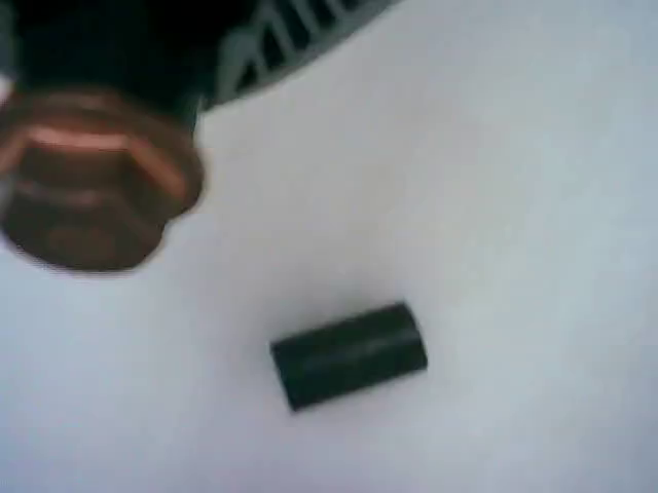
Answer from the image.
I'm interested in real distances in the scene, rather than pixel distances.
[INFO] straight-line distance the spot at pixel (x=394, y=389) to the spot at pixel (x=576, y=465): 3.7 in
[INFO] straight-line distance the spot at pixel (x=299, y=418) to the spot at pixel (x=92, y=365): 4.5 in
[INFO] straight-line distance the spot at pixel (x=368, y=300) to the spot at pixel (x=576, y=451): 4.9 in
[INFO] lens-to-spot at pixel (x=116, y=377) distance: 9.7 in
